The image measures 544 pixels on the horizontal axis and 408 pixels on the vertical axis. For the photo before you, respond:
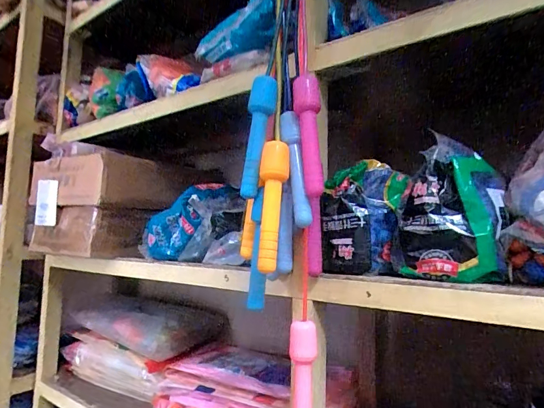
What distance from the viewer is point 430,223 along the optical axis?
0.39 m

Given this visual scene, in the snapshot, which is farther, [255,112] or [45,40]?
[45,40]

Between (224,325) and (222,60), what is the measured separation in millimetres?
562

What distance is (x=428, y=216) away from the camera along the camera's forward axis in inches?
15.34

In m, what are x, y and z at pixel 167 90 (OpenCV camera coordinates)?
(-0.205, -0.224, 0.731)

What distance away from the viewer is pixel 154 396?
2.395ft

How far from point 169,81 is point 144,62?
0.12 metres

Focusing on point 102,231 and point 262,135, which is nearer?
point 262,135

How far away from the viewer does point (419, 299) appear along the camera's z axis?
0.38 meters

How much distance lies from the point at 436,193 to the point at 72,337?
91.8cm

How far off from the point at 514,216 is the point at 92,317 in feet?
2.89

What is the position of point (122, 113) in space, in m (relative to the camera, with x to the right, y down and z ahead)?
(-0.319, -0.194, 0.791)

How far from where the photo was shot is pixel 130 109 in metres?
0.80

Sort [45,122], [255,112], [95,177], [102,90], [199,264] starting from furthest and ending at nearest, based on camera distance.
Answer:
[45,122], [102,90], [95,177], [199,264], [255,112]

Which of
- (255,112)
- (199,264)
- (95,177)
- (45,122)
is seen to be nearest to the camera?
(255,112)

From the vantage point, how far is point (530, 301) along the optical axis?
0.33 m

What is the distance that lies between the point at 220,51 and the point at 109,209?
0.37 meters

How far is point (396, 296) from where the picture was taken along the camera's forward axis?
15.69 inches

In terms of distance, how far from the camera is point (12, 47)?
898 millimetres

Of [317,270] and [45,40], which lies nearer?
[317,270]

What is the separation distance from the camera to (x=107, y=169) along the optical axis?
0.69 meters

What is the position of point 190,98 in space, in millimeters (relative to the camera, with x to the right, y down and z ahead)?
(-151, -196, 685)

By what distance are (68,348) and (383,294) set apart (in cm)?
85.4
